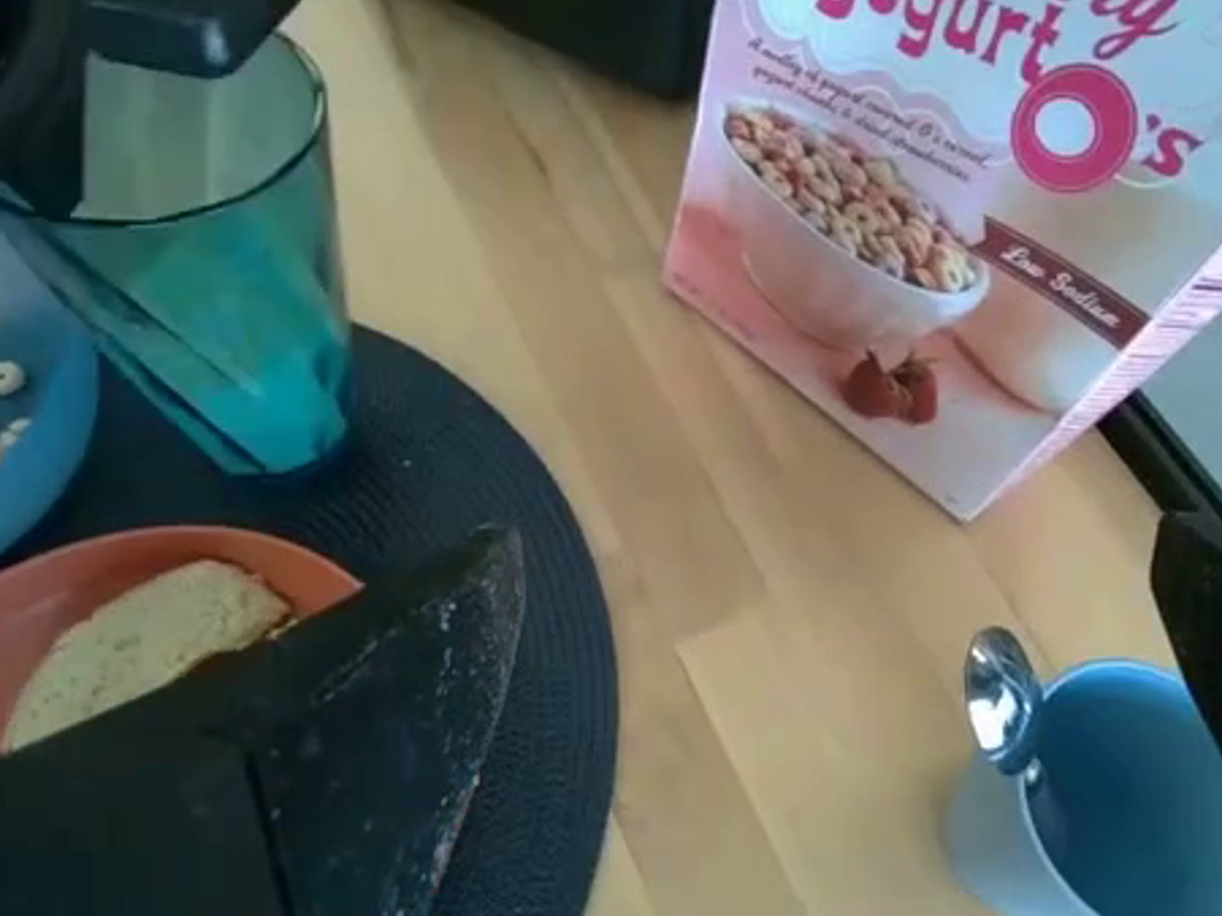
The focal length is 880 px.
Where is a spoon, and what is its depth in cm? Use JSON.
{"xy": [1003, 689], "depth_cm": 23.5}
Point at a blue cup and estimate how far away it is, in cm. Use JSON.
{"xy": [1125, 838], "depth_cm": 27.4}
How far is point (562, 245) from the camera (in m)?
0.45
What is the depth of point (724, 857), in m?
0.32
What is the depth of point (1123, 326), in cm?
29.8
